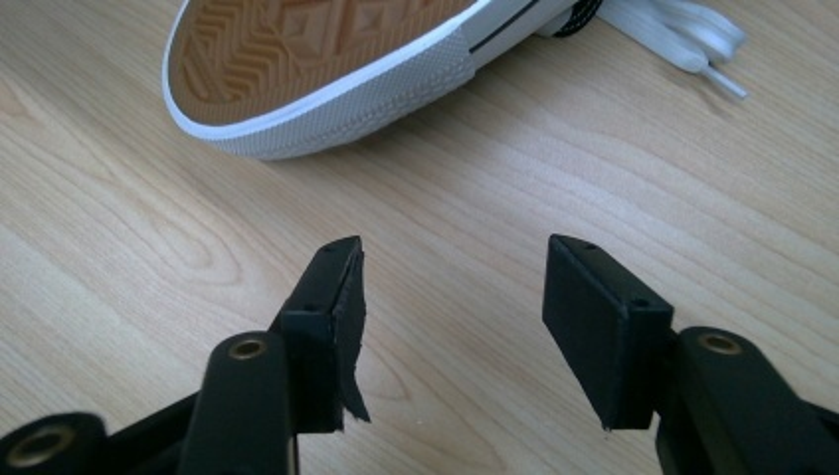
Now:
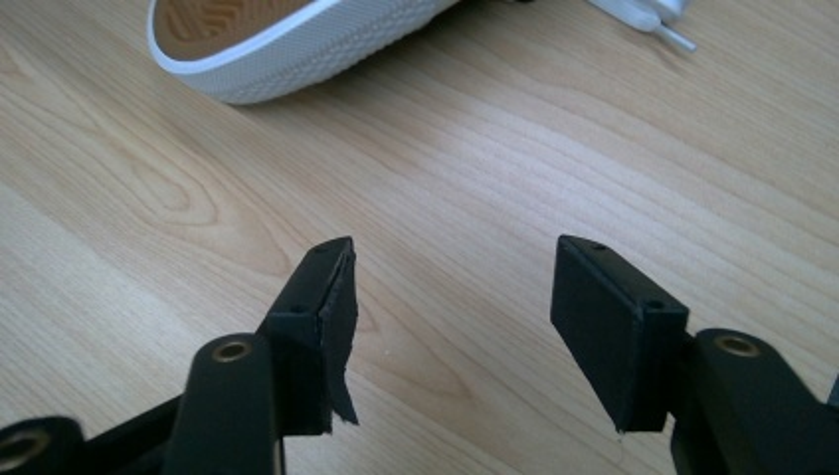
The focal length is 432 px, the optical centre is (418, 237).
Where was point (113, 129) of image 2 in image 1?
[128, 179]
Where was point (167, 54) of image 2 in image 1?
[185, 113]
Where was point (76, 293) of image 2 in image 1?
[99, 357]
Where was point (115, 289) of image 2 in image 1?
[140, 353]
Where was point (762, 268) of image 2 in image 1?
[808, 335]
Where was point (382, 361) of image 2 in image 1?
[415, 430]
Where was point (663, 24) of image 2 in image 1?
[711, 66]
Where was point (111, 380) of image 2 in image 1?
hidden
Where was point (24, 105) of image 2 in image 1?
[35, 152]
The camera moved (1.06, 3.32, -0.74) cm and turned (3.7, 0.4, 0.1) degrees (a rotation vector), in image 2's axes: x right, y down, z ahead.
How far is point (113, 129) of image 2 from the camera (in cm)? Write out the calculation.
Same point in image 1: (128, 179)
Lens distortion: small
With the camera's turn undone = (128, 179) rotated by (-3.7, -0.4, -0.1) degrees = (125, 207)
Disparity in y = 207 - 129 = 78 px
Pixels from centre = 207 - 237 = -30 px
Depth = (focal length · move down - pixels from centre · move ahead) / disparity = (432 · 3.32 - (-30) · (-0.74)) / 78 = (1434.24 - 22.2) / 78 = 1412.04 / 78 = 18.1 cm
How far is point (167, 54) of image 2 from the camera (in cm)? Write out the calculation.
Same point in image 1: (185, 113)
Lens distortion: small
With the camera's turn undone = (185, 113) rotated by (-3.7, -0.4, -0.1) degrees = (185, 143)
Disparity in y = 143 - 54 = 89 px
Pixels from centre = 143 - 237 = -94 px
Depth = (focal length · move down - pixels from centre · move ahead) / disparity = (432 · 3.32 - (-94) · (-0.74)) / 89 = (1434.24 - 69.56) / 89 = 1364.68 / 89 = 15.3 cm
